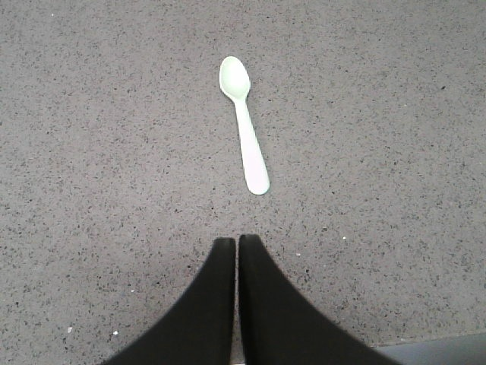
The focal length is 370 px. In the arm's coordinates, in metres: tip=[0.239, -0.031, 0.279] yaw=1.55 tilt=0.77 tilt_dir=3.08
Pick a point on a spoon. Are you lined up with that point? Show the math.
Spoon: pixel (233, 76)
Where the gripper would land, going straight down: (220, 297)
Gap right in the picture ~ 0.010 m
Gap up in the picture ~ 0.222 m
Picture right, in the arm's axes = (cos(yaw), sin(yaw)) = (cos(1.55), sin(1.55)) = (0.021, 1.000)
Picture up, in the arm's axes = (-sin(yaw), cos(yaw)) = (-1.000, 0.021)
Move = gap right * picture right + gap up * picture up = 0.010 * (0.021, 1.000) + 0.222 * (-1.000, 0.021) = (-0.222, 0.015) m
Target = tip + move = (0.239, -0.031) + (-0.222, 0.015) = (0.017, -0.016) m
Length of the move = sqrt((-0.222)**2 + 0.015**2) = 0.223 m
Lined up (within 0.02 m)? 0.223 >= 0.02, so no
